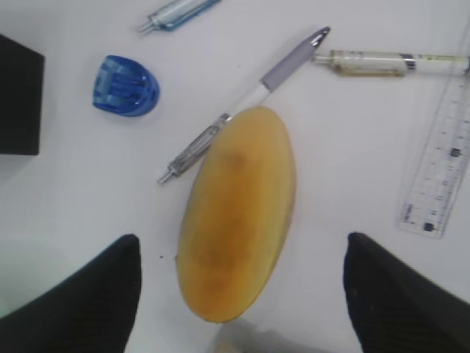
Determine the physical width of the bread. (in millimeters)
=> 57mm
What would the bread measure tip to tip in millimeters?
=> 117mm
Checking: how far is the bread from my camera right now in millimeters?
=> 182mm
